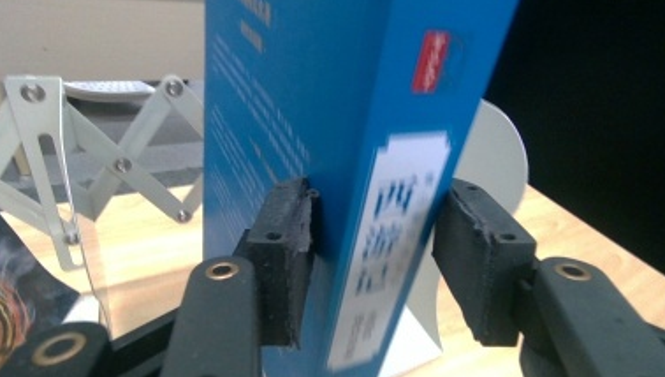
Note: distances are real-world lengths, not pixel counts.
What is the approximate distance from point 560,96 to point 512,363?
3.486 feet

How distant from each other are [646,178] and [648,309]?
2.412 feet

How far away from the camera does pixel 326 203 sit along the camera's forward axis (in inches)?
3.43

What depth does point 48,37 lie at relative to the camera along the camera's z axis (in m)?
1.12

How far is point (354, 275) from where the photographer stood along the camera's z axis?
89 mm

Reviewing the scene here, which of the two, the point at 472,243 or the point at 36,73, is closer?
the point at 472,243

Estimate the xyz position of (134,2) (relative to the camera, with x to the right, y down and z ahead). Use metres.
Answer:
(-0.609, -0.572, 1.165)

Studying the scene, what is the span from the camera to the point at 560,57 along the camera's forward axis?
110.1 centimetres

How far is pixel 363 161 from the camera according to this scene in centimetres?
7.4

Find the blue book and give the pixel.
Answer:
[329, 108]

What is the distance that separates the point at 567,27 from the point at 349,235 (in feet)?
4.21

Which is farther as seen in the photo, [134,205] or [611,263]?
[611,263]

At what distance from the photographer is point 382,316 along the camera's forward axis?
10.4 cm

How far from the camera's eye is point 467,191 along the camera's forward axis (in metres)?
0.09

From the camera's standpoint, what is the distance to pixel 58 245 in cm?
24.5

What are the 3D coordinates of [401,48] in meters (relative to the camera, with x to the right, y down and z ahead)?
(0.012, -0.024, 0.066)

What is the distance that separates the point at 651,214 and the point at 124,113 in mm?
1964

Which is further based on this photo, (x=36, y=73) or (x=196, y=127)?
(x=36, y=73)
